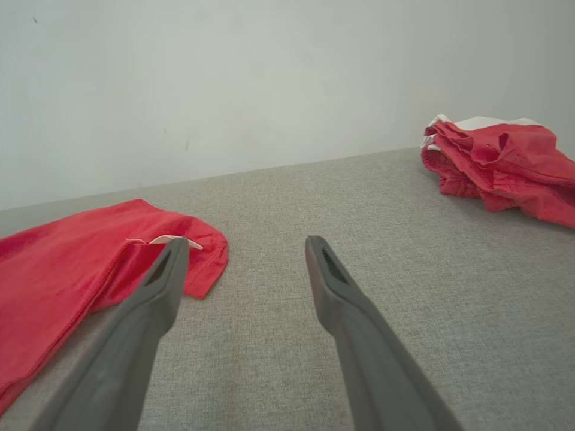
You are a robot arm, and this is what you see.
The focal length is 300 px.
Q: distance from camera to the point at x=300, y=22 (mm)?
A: 500 mm
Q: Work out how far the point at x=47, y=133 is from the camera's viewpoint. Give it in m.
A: 0.528 m
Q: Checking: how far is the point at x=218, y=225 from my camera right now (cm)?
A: 28.5 cm
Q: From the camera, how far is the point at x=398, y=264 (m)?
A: 0.227 m
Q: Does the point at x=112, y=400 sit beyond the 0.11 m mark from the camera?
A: nope
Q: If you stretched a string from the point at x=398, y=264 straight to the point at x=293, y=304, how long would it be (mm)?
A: 87 mm
